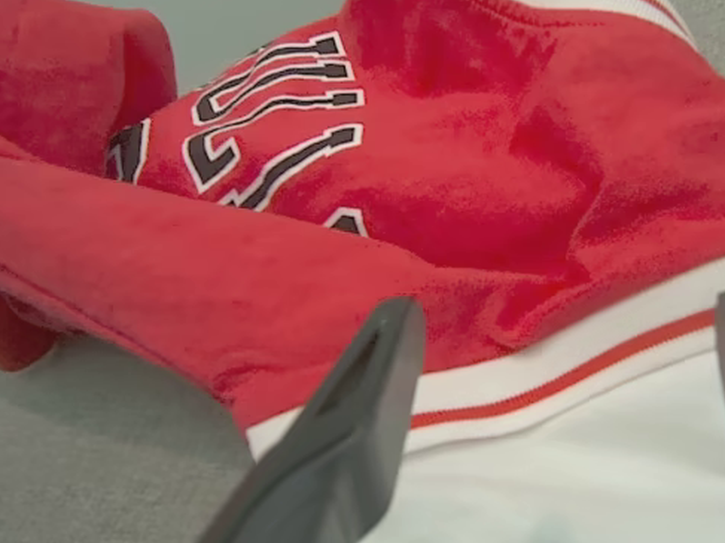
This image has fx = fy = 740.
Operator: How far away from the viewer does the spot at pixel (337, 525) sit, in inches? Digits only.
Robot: 3.2
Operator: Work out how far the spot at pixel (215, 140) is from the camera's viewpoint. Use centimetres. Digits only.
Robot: 24.9
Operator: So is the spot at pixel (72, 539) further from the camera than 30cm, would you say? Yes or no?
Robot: no
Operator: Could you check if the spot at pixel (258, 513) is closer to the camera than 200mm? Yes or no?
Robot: yes
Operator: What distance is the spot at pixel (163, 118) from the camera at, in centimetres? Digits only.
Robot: 27.3
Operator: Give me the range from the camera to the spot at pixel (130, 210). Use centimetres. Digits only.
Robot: 20.3
